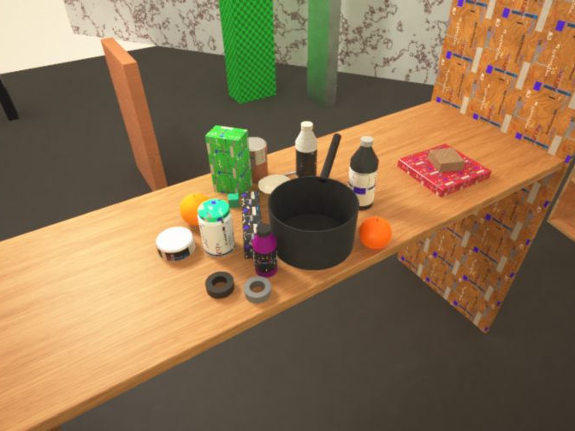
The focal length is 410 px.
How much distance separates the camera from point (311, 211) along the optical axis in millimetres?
1039

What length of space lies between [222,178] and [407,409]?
3.641ft

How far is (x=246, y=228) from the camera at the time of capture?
0.954 metres

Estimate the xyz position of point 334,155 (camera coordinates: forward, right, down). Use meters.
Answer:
(1.028, 0.116, -0.151)

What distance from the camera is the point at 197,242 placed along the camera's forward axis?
97.6 centimetres

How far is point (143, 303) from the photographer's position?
0.838m

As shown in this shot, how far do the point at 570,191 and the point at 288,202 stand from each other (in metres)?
1.940

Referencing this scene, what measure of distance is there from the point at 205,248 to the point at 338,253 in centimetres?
29.6

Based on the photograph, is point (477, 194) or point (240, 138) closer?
point (240, 138)

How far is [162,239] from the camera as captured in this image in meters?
0.935

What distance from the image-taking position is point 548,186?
1299 mm

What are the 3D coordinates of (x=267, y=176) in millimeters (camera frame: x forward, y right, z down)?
(1153, -57, -109)

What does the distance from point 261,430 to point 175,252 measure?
90.2 centimetres

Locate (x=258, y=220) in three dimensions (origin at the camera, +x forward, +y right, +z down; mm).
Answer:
(977, -69, 11)

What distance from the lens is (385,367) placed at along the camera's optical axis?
1654mm

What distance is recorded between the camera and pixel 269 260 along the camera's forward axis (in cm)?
85.5

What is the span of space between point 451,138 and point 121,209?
1.028m

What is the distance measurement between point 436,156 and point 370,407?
0.965m

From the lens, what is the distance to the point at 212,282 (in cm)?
86.1
